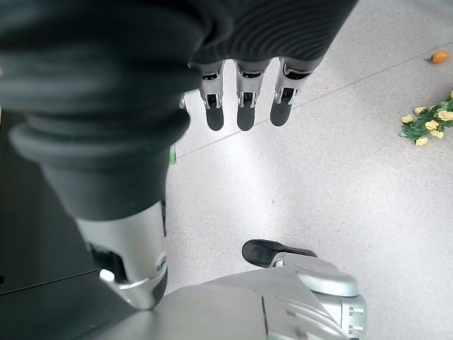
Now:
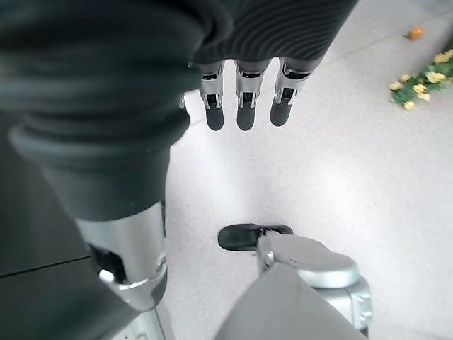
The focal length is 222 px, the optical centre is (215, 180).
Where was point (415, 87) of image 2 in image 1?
[426, 123]
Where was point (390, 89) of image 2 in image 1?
[401, 122]
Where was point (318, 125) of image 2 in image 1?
[317, 158]
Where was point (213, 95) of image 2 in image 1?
on the gripper
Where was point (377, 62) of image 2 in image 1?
[390, 91]
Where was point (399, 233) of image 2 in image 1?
[395, 282]
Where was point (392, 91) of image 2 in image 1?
[403, 124]
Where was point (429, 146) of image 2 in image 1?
[441, 189]
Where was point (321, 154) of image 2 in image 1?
[317, 189]
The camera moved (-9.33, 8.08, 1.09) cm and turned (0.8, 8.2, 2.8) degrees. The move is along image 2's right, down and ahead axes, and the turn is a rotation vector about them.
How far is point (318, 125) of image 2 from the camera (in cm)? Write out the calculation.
Same point in image 1: (317, 158)
Lens distortion: small
Without the rotation = (317, 158) rotated by (-0.8, -8.2, -2.8) degrees = (280, 158)
Shift in x = 280 - 318 = -38 px
Pixels from centre = 280 - 215 = 65 px
Depth = (focal length * move right - pixels from centre * move ahead) / shift = (222 * (-9.33) - 65 * 1.09) / (-38) = (-2071.26 - 70.85) / (-38) = -2142.11 / (-38) = 56.4 cm
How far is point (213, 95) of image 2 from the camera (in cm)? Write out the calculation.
Same point in image 1: it moves with the camera, so can't triangulate
Depth by eye ≈ 16.2 cm
